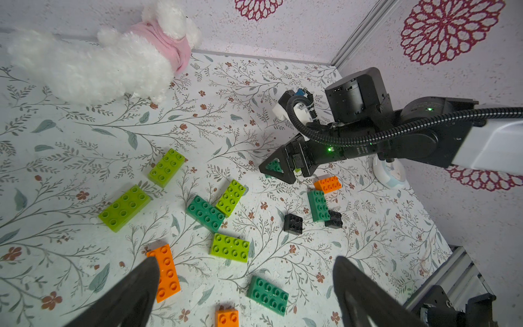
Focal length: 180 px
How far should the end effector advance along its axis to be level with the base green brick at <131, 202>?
6.5 inches
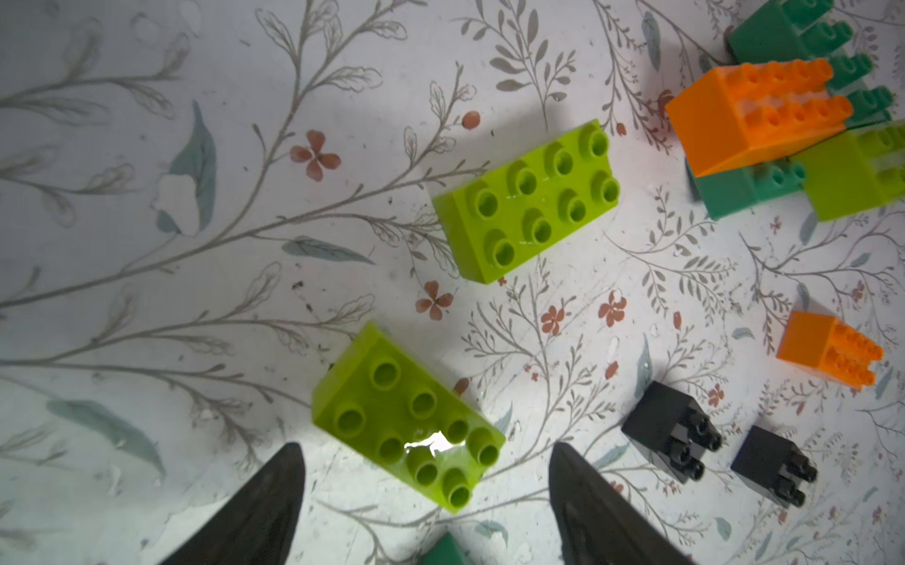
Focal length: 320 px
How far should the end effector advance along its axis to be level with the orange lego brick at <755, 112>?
2.5 inches
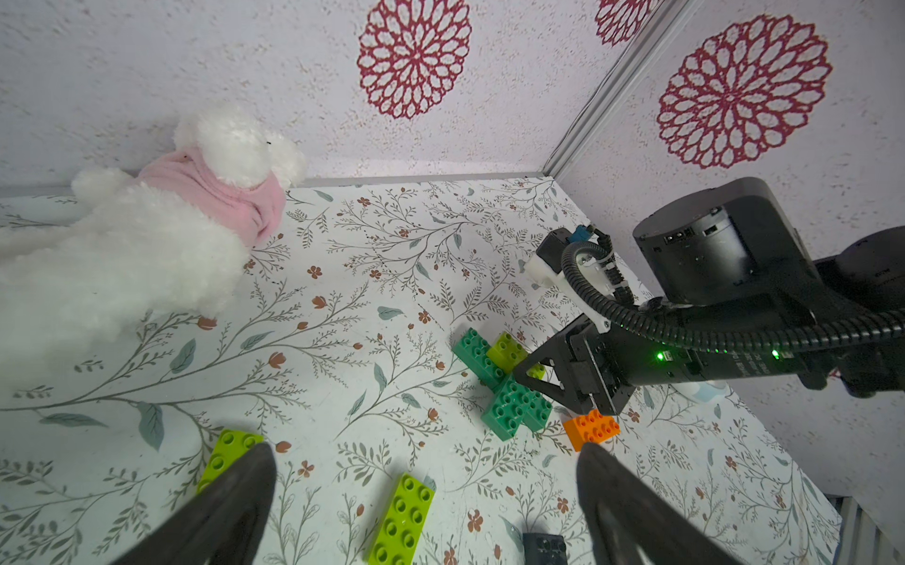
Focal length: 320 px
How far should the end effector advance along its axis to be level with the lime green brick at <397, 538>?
2.9 inches
